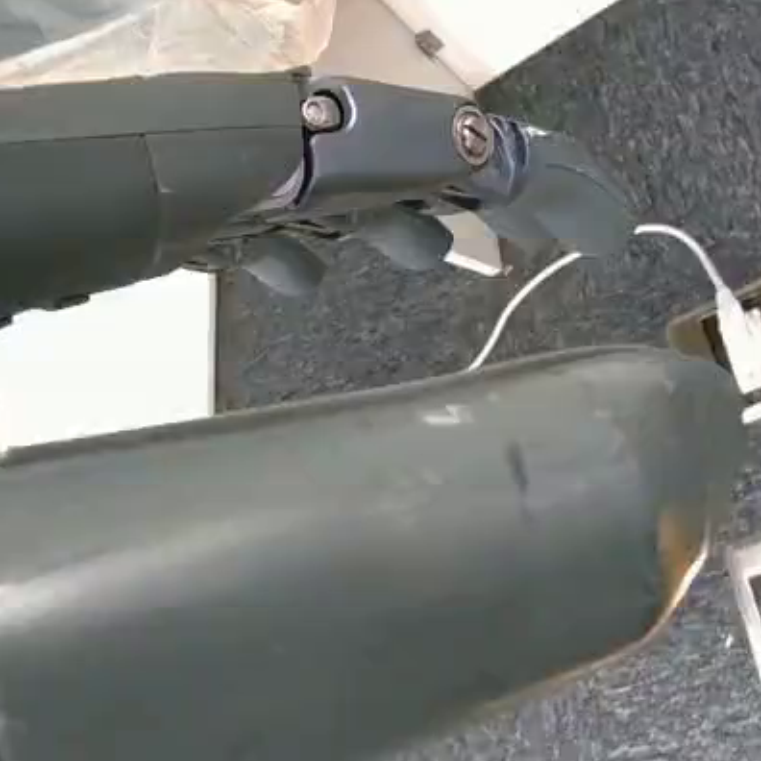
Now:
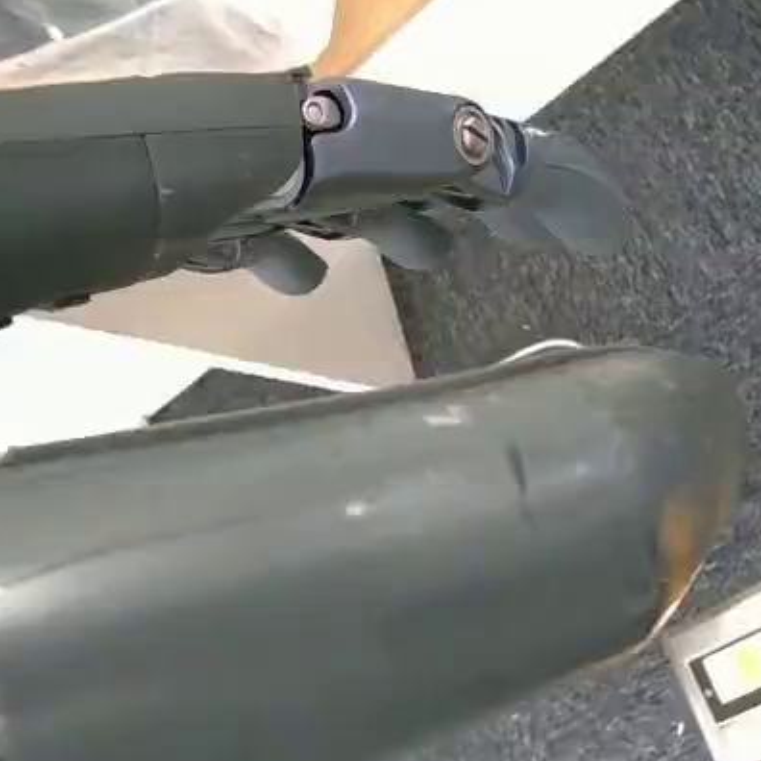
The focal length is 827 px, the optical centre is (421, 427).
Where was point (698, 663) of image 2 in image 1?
[758, 580]
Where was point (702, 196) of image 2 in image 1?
out of view
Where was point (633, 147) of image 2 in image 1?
out of view
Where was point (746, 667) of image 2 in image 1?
out of view
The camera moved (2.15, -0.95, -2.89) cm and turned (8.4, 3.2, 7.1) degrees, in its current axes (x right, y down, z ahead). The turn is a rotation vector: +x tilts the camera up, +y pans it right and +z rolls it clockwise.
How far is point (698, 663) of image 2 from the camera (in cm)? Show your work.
Match in image 1: (758, 580)
Lens distortion: small
Corrected for the turn = (758, 580) rotated by (-8.4, -3.2, -7.1) degrees = (740, 663)
Shift in x = 740 - 698 = 42 px
Pixels from centre = 740 - 421 = 319 px
Depth = (focal length * move right - pixels from centre * move ahead) / shift = (827 * 2.15 - 319 * (-2.89)) / 42 = (1778.05 - (-921.91)) / 42 = 2699.96 / 42 = 64.3 cm
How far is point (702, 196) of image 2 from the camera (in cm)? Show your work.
Match in image 1: out of view, so can't triangulate
Depth by eye ~ 76.7 cm
